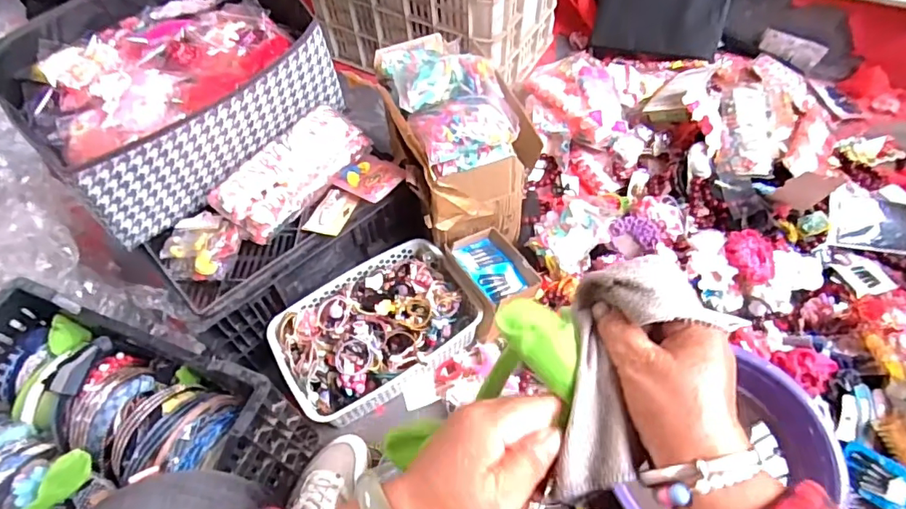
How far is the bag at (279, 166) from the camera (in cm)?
77.5
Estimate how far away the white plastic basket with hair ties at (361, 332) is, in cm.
81.4
